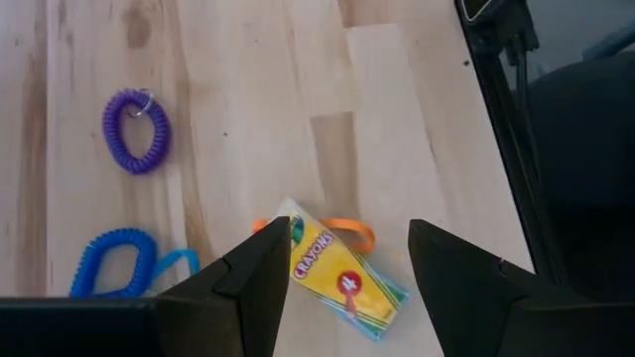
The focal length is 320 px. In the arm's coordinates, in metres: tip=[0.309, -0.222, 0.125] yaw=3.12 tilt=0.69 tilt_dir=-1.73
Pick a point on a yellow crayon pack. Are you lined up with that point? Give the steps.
Yellow crayon pack: at (331, 271)
Where the gripper would land if lowered straight down: (319, 261)
Gap right in the picture ~ 0.008 m
Gap up in the picture ~ -0.006 m
Picture right, in the arm's axes = (cos(yaw), sin(yaw)) = (cos(3.12), sin(3.12)) = (-1.000, 0.022)
Picture up, in the arm's axes = (-sin(yaw), cos(yaw)) = (-0.022, -1.000)
Move = gap right * picture right + gap up * picture up = 0.008 * (-1.000, 0.022) + (-0.006) * (-0.022, -1.000) = (-0.008, 0.006) m
New position = tip + move = (0.309, -0.222) + (-0.008, 0.006) = (0.301, -0.216) m
Length of the move = sqrt((-0.008)**2 + 0.006**2) = 0.010 m
Lined up (within 0.02 m)? 0.010 < 0.02, so yes
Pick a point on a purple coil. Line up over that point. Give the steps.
Purple coil: at (137, 165)
Where the gripper would land if lowered straight down: (319, 261)
Gap right in the picture ~ -0.121 m
Gap up in the picture ~ 0.061 m
Picture right, in the arm's axes = (cos(yaw), sin(yaw)) = (cos(3.12), sin(3.12)) = (-1.000, 0.022)
Picture up, in the arm's axes = (-sin(yaw), cos(yaw)) = (-0.022, -1.000)
Move = gap right * picture right + gap up * picture up = -0.121 * (-1.000, 0.022) + 0.061 * (-0.022, -1.000) = (0.120, -0.064) m
New position = tip + move = (0.309, -0.222) + (0.120, -0.064) = (0.429, -0.286) m
Length of the move = sqrt(0.120**2 + (-0.064)**2) = 0.136 m
Lined up to begin with (within 0.02 m)? 0.136 >= 0.02, so no
